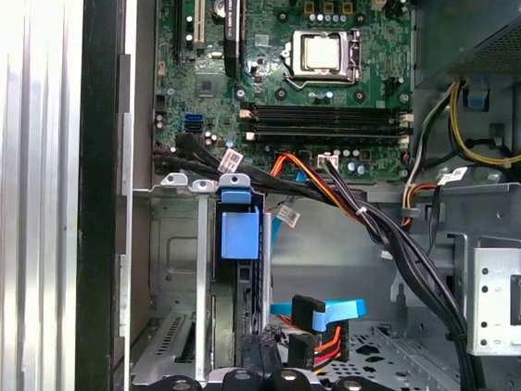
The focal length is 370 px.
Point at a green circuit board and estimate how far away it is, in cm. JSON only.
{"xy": [194, 85], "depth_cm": 34.7}
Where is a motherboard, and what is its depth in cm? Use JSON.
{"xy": [272, 67], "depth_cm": 34.9}
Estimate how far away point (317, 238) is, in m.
0.366
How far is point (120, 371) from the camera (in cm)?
19.8
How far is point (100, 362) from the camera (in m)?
0.189
